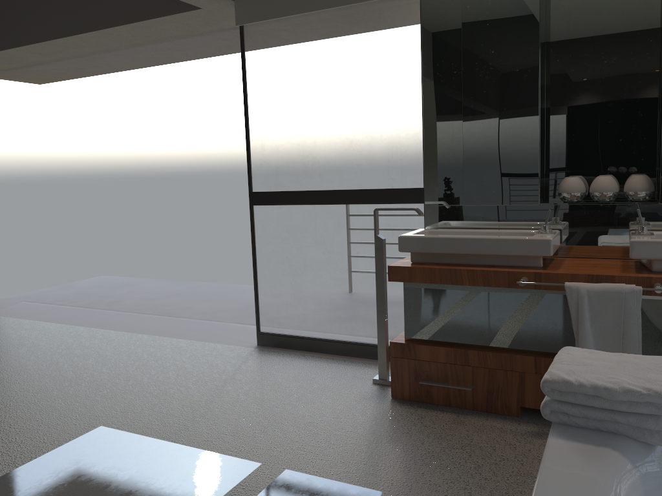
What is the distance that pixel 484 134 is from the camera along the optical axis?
3068 mm

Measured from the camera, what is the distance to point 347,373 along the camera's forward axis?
11.2 feet

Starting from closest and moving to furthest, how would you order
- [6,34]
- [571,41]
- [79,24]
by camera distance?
[571,41], [79,24], [6,34]

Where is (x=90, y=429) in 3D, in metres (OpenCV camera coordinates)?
(-1.17, 0.91, 2.77)

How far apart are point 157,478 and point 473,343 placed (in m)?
1.56

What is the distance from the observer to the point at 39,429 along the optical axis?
280 centimetres

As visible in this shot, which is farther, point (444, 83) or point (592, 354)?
point (444, 83)

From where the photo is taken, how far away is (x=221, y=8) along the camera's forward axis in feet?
12.6

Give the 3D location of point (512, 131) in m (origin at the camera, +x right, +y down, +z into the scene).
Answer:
(0.95, -0.58, 3.00)

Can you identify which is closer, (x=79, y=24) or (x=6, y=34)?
(x=79, y=24)

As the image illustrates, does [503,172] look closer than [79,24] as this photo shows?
Yes

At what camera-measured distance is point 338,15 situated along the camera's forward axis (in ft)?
30.5

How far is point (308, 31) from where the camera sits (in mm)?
9828

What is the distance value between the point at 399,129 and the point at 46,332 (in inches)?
150

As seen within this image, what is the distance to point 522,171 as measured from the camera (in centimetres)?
300

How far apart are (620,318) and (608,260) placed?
0.52 metres

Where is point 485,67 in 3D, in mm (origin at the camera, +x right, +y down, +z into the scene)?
(816, -922, 3023)

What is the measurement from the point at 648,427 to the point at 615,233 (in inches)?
65.4

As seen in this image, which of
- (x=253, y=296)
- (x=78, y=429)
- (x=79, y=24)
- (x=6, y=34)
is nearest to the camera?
(x=78, y=429)

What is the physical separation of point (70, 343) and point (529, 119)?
3.53m

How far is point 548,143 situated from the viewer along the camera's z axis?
10.3 feet

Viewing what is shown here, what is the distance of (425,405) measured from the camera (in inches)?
115

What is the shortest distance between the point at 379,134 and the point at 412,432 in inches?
156
